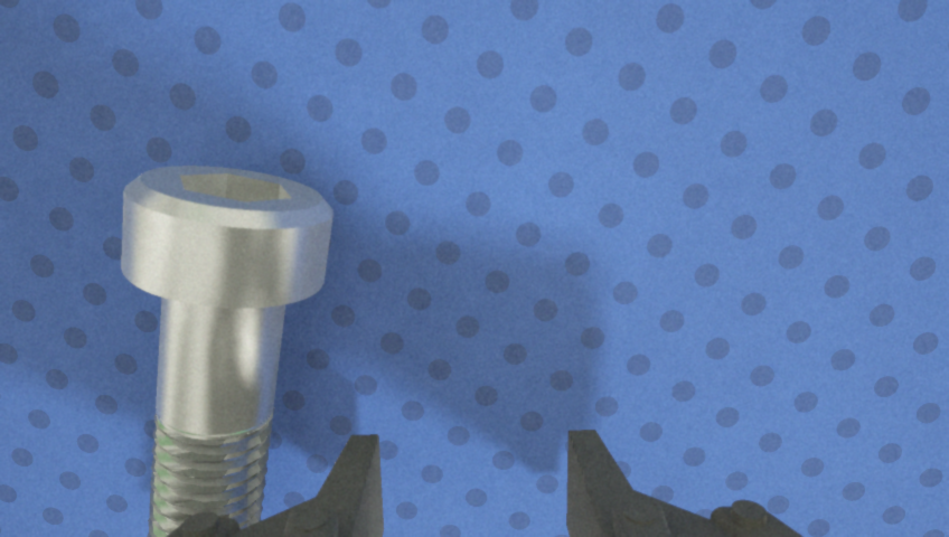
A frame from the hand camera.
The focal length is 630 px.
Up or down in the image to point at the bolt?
Up
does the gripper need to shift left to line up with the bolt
Yes
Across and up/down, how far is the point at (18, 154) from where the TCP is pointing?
Left 8.3 cm, up 6.0 cm
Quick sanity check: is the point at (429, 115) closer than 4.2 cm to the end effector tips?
No
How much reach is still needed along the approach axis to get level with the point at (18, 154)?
About 1.1 cm
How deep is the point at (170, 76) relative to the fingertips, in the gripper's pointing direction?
About 0.9 cm
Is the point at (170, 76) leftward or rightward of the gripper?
Left
